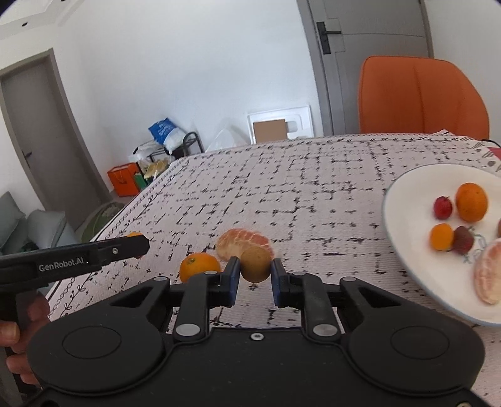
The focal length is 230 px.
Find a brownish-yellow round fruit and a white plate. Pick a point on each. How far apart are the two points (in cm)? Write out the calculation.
Brownish-yellow round fruit: at (256, 259), depth: about 12.3 cm
White plate: at (446, 274), depth: about 14.0 cm
Difference across the image: about 16.0 cm
Depth difference = 14.0 - 12.3 = 1.7 cm
Straight-line distance = sqrt(difference across the image^2 + depth difference^2) = sqrt(16.0^2 + 1.7^2) = 16.1 cm
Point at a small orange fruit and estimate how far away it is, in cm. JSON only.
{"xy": [197, 263], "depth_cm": 19.2}
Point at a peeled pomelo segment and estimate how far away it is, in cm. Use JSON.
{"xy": [232, 243], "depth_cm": 22.6}
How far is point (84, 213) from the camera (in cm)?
210.6
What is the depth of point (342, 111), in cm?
140.3
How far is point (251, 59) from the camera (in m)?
1.36
